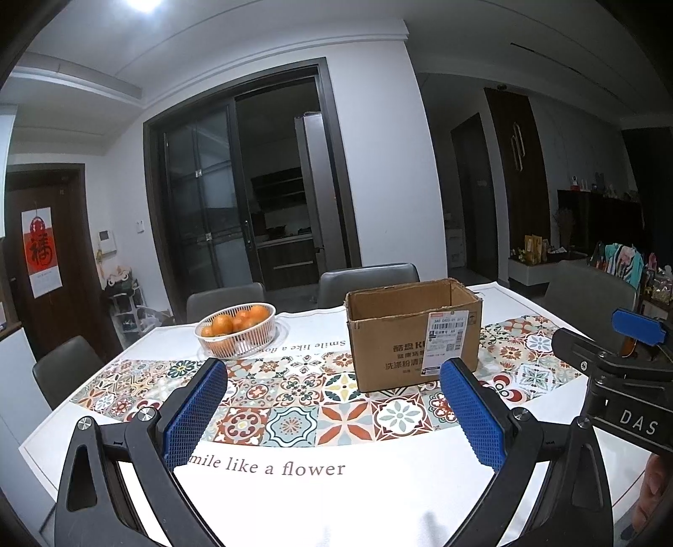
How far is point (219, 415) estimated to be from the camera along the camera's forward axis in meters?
0.425

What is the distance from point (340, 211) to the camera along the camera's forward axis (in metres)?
1.651

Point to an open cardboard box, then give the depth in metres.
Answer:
(414,335), 0.406 metres

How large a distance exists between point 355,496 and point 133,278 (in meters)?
2.371

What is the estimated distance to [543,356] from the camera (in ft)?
1.307

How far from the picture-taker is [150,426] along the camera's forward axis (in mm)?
62

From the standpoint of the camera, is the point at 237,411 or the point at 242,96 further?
the point at 242,96

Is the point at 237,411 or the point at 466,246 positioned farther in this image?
the point at 466,246

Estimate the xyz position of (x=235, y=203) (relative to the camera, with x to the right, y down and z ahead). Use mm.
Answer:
(-710, -601, 1721)

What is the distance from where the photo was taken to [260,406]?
1.469ft

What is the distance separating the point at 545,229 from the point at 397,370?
3.026 meters

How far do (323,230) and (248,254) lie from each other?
0.573m

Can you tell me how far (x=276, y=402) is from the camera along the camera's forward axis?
45.6 cm

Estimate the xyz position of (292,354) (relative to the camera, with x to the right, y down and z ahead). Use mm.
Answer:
(-105, 171, 634)

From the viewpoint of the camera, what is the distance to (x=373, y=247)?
165.2 centimetres

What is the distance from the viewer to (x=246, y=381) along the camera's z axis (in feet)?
1.758

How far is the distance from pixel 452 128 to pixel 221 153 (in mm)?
3208

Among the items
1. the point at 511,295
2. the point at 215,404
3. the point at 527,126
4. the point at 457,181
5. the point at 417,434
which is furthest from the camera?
the point at 457,181
